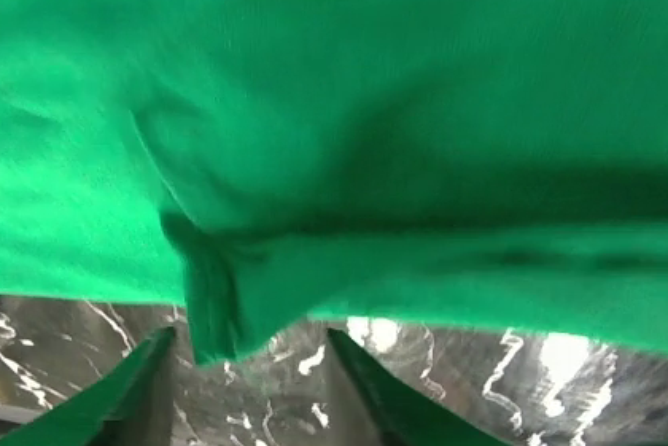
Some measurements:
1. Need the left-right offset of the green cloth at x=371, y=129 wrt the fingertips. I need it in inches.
right: 0.9 inches
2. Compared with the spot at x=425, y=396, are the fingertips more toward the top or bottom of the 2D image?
top
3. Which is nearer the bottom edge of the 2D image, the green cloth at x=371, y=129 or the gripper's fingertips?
the gripper's fingertips
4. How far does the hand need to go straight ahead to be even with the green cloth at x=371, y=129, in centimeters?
about 1.4 centimeters
